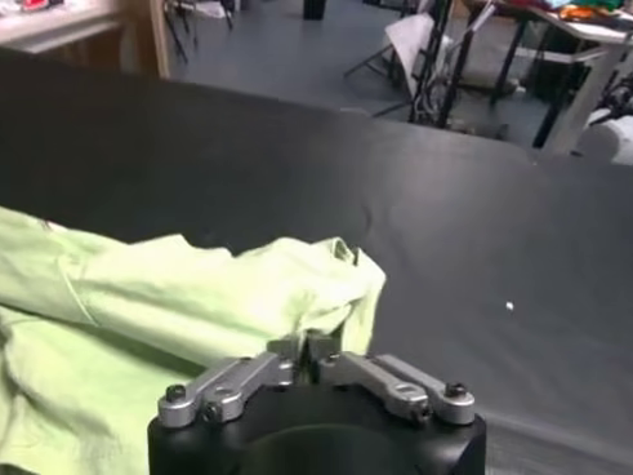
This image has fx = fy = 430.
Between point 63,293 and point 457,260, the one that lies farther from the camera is point 457,260.
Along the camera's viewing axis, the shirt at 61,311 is 244mm out.
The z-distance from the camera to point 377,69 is 3513mm.
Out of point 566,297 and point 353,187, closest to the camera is point 566,297.
